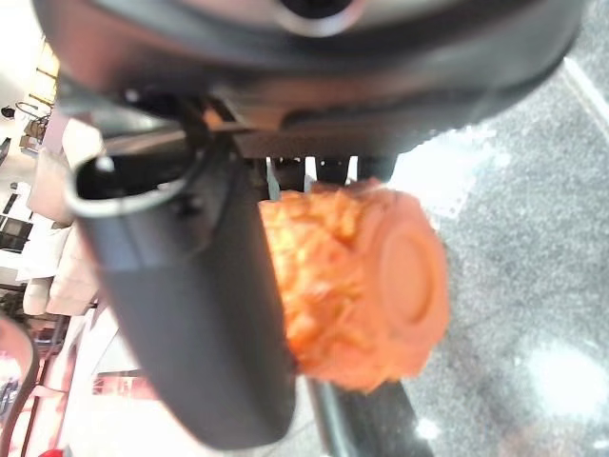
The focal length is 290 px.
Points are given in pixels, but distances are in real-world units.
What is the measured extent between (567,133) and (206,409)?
370mm

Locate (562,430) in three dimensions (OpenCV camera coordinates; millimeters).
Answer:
(215, 160, 231)

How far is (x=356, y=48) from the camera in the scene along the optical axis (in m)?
0.04

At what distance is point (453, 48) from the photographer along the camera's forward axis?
1.61 inches

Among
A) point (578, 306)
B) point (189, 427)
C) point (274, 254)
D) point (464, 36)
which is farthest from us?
point (578, 306)

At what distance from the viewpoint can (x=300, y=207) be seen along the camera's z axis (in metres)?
0.11

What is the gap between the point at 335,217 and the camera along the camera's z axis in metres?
0.10

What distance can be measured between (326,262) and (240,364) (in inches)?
1.65

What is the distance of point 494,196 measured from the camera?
0.30m

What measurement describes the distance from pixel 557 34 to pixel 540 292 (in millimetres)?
293

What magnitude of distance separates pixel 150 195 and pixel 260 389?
55 mm

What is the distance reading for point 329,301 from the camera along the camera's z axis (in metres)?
0.09

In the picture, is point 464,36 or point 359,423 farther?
point 359,423

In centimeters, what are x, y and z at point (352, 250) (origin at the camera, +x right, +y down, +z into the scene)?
(1.7, 0.4, 9.6)

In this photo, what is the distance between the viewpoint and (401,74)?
0.04m

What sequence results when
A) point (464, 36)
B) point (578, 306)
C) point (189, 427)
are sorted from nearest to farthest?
point (464, 36)
point (189, 427)
point (578, 306)

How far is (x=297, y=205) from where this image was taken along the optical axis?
11.1 cm

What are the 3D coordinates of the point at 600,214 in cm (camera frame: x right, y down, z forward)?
(25.6, -2.0, 24.2)

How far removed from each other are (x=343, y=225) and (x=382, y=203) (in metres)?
0.02

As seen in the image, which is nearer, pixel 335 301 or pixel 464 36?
pixel 464 36

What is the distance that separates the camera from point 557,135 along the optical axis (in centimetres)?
27.6

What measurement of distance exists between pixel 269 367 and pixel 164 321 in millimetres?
32

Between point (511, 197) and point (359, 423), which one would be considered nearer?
point (359, 423)
